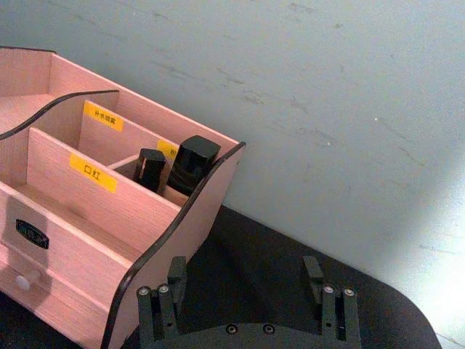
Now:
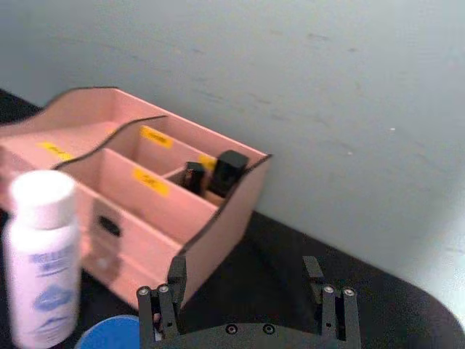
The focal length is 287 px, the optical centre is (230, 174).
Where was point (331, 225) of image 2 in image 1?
[304, 221]
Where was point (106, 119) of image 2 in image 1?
[38, 91]
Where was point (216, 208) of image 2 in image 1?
[178, 207]
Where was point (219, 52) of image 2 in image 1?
[185, 18]
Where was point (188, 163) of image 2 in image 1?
[144, 151]
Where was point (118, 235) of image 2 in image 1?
[43, 245]
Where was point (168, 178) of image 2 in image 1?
[116, 169]
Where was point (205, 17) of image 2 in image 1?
out of view
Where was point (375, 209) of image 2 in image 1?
[352, 205]
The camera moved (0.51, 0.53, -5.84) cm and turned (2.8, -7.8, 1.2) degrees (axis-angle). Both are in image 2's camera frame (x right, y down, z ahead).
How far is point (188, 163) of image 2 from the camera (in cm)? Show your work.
In image 1: (144, 151)
Lens distortion: small
With the camera's turn undone = (144, 151) rotated by (-2.8, 7.8, -1.2) degrees = (185, 167)
Shift in y = 167 - 163 = 4 px, too small to triangulate
Depth by eye ~ 31.6 cm
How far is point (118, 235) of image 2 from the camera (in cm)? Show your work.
In image 1: (43, 245)
Lens distortion: small
With the camera's turn undone = (43, 245) rotated by (-2.8, 7.8, -1.2) degrees = (94, 258)
Shift in x = 94 - 118 = -24 px
Pixels from centre = 94 - 230 = -136 px
Depth = (focal length * move right - pixels from centre * move ahead) / shift = (287 * 0.51 - (-136) * (-5.84)) / (-24) = (146.37 - 794.24) / (-24) = -647.87 / (-24) = 27.0 cm
